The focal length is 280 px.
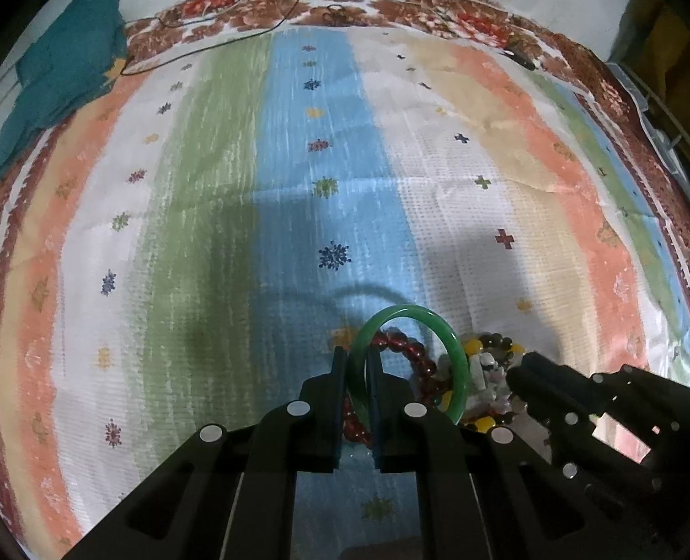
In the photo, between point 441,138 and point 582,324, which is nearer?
point 582,324

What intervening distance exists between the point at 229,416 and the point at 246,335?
55 mm

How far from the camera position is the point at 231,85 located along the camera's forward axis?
271 mm

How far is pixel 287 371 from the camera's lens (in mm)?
166

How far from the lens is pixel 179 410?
5.72 inches

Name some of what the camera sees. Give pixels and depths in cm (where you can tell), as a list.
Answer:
- striped cloth (214, 215): 20.2 cm
- green jade bangle (458, 357)

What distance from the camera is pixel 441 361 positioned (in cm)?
17.6

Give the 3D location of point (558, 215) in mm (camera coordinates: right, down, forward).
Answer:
(225, -71, 230)

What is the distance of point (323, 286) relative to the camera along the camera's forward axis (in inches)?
7.46

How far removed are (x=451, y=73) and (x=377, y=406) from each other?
459mm

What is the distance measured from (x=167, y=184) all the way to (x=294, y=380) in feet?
0.674

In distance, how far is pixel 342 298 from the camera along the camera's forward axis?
18.7 centimetres

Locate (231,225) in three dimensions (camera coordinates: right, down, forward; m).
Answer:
(-0.087, -0.042, 0.201)

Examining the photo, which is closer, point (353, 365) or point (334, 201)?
point (353, 365)

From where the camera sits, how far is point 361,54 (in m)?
0.317

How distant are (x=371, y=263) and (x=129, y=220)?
0.216m

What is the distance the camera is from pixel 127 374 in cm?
14.8
